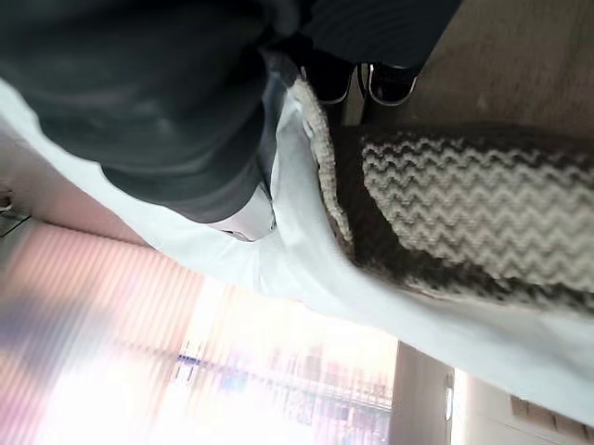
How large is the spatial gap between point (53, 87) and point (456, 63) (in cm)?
82.2

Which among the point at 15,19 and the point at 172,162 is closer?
the point at 15,19

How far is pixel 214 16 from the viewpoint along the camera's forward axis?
104 millimetres

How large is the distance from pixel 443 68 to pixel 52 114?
2.654 ft

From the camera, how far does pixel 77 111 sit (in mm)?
111

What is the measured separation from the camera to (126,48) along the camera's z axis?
91 mm

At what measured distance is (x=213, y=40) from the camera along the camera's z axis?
11.0cm

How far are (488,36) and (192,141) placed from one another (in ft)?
2.679

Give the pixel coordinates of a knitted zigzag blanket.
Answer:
[465,204]

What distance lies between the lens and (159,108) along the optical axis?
11.4 cm

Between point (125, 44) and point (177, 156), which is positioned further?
point (177, 156)

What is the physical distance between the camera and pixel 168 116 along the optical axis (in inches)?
4.62

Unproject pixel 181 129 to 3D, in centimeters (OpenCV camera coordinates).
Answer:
(-4.2, -4.4, 12.2)

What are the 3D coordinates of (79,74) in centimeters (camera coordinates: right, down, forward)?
(-6.5, -5.2, 9.4)

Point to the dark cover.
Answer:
[157, 101]

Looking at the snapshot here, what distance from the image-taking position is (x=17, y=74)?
0.096 m

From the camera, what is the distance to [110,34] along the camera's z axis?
0.088 meters
